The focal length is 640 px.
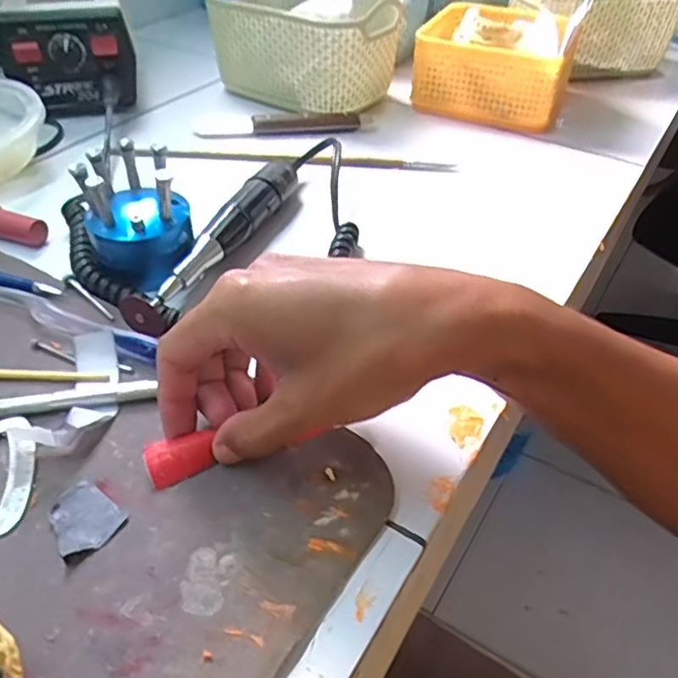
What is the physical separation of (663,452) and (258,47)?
1.502 feet

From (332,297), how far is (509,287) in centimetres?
6.6

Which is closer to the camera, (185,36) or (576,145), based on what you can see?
(576,145)

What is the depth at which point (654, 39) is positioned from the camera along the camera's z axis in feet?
2.071

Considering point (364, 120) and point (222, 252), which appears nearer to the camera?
point (222, 252)

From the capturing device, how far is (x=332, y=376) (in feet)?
0.753

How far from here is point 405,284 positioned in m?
0.230

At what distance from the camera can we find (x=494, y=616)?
1.008 meters

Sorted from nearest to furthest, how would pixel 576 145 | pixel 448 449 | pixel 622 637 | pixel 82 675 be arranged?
pixel 82 675 < pixel 448 449 < pixel 576 145 < pixel 622 637

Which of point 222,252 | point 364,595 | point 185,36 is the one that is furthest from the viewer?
point 185,36

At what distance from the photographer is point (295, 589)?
0.236m

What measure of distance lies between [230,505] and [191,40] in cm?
67.4

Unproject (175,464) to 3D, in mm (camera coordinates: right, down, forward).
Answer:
(-70, 53, 270)

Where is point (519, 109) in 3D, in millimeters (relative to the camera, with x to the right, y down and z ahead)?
(155, -196, 545)

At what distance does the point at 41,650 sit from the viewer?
0.716 ft

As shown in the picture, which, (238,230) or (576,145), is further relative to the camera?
(576,145)

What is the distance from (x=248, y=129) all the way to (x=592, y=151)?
0.934 feet

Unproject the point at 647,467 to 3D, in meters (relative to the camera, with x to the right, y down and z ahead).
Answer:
(0.129, 0.054, 0.267)

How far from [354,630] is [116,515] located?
105mm

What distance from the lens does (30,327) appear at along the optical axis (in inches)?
13.38

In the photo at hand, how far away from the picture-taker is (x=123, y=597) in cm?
23.3

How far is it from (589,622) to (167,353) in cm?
97.7

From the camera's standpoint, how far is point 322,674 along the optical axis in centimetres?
21.8
